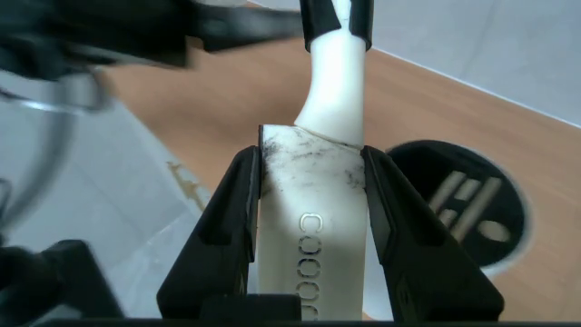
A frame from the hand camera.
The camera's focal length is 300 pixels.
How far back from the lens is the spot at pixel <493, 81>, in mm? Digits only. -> 624
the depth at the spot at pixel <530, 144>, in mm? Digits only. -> 535
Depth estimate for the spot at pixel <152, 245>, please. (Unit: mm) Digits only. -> 1338
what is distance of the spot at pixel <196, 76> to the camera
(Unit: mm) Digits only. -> 784
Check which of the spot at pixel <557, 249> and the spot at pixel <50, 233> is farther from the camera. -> spot at pixel <50, 233>
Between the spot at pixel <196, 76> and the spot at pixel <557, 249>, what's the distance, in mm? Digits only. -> 798
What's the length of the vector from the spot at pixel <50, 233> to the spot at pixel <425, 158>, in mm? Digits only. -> 1203
